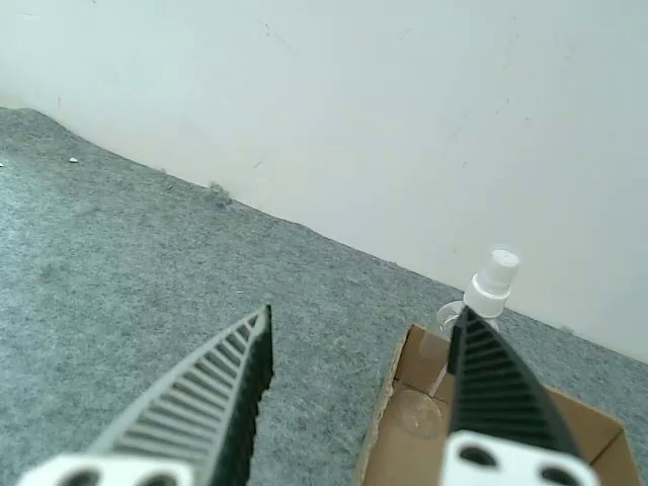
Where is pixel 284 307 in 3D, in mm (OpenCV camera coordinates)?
(-34, 52, 388)

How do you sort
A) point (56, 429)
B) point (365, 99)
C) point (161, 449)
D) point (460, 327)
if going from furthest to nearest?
point (365, 99) → point (56, 429) → point (460, 327) → point (161, 449)

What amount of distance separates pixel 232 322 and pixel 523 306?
1.060ft

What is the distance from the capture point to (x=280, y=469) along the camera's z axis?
10.52 inches

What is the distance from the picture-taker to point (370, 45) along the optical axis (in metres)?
0.415

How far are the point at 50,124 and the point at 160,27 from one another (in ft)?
0.596

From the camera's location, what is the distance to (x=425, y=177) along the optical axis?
459mm

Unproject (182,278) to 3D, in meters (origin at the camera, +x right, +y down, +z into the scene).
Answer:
(-0.117, 0.027, 0.380)

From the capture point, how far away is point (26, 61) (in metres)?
0.501

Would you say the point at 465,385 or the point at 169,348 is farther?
the point at 169,348

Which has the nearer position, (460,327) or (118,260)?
(460,327)

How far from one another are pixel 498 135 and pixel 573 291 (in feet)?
0.614

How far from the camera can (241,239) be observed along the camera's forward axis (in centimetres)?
45.5

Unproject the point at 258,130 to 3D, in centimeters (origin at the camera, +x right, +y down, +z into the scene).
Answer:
(-6.7, -12.1, 47.6)

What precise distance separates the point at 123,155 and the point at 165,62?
0.124 meters

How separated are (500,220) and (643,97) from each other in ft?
0.509

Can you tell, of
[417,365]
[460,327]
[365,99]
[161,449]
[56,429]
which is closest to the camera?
[161,449]

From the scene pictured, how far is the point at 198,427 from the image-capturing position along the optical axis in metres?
0.084

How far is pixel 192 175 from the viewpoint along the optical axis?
0.517 metres

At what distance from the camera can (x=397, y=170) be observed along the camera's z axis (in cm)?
46.2

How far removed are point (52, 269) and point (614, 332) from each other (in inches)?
21.25

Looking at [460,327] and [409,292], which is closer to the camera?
[460,327]

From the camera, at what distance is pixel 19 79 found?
514 mm
